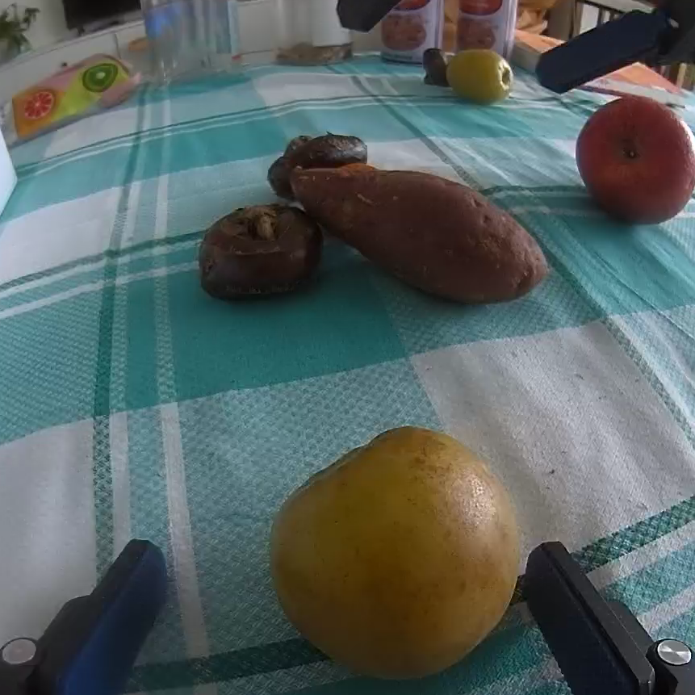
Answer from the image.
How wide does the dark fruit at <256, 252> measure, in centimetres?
4.4cm

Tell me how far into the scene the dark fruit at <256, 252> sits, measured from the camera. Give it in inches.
6.2in

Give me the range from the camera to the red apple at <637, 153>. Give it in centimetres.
18.2cm

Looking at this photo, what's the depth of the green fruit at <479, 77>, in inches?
12.0in

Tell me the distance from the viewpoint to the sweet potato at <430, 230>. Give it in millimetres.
153mm

